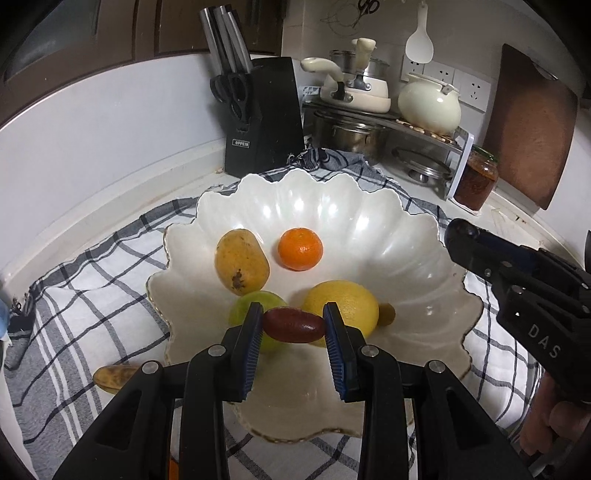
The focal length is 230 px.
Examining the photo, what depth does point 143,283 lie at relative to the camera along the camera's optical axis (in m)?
0.217

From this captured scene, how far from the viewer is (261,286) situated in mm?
201

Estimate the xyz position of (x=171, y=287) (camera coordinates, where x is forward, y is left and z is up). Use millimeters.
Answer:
(156, 94, -28)

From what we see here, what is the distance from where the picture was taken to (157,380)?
57 mm

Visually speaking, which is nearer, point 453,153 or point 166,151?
point 166,151

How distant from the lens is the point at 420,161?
47.4 centimetres

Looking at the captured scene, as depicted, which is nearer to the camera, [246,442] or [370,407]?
[370,407]

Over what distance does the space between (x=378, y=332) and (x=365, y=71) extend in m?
0.504

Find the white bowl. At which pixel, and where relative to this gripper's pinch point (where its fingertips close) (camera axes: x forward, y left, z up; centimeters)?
(369, 222), offset (14.3, -9.7, 7.1)

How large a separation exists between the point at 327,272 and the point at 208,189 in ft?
0.837

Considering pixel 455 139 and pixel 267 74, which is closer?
pixel 267 74

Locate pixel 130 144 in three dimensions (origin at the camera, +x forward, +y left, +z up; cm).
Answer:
(26.6, 25.9, 17.1)

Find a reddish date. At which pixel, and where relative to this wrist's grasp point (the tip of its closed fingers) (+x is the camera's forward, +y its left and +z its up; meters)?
(294, 325), offset (-0.022, -0.001, -0.002)

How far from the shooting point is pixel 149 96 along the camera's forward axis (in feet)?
0.799

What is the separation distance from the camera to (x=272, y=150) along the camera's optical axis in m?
0.387

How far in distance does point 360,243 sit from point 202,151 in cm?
33.5

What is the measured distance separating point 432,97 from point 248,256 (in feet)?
1.595

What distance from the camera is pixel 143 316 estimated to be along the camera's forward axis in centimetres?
18.9

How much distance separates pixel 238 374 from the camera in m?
0.067
